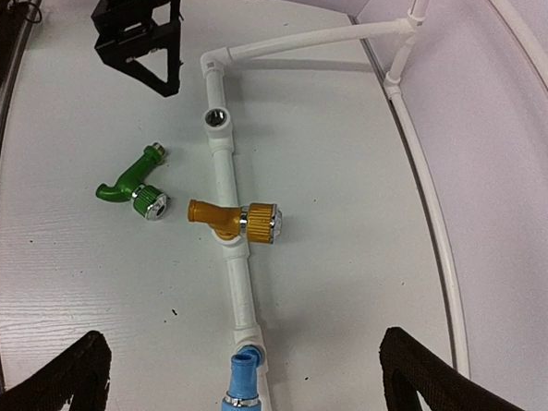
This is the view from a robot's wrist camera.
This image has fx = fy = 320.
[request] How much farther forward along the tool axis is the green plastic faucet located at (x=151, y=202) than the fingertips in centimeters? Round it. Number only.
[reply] 26
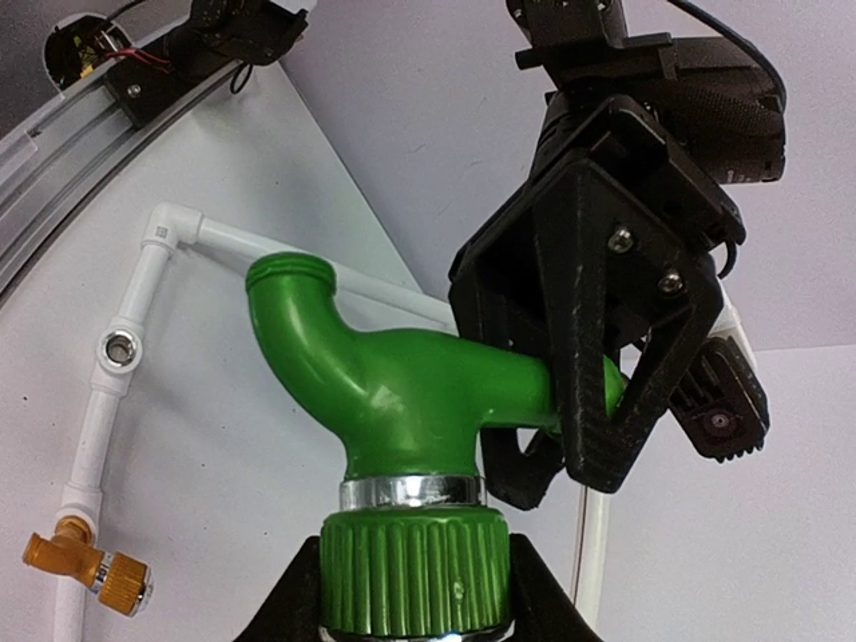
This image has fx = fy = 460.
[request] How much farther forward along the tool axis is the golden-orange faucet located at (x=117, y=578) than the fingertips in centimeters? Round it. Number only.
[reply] 5
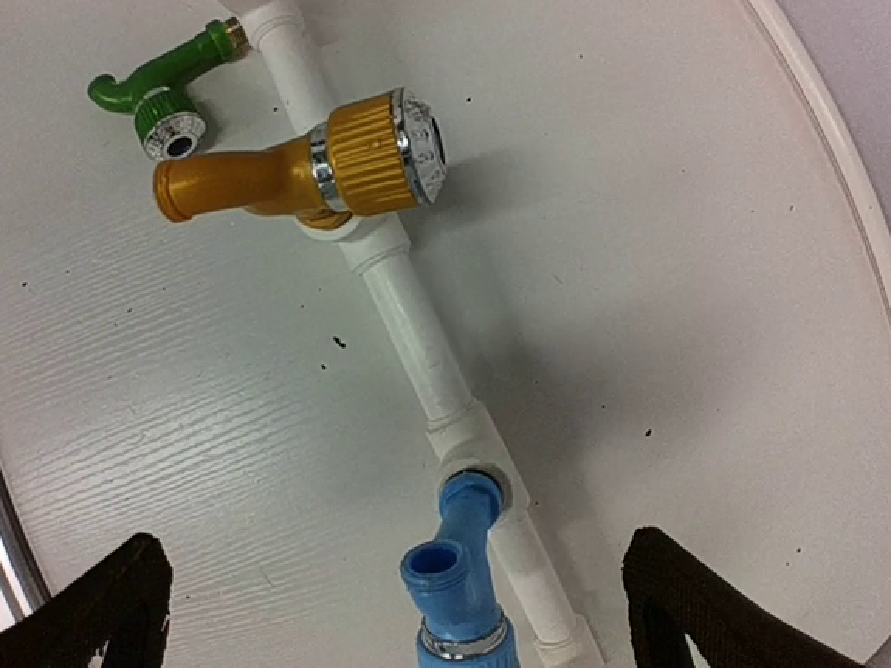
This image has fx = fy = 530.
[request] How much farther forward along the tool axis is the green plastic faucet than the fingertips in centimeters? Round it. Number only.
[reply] 24
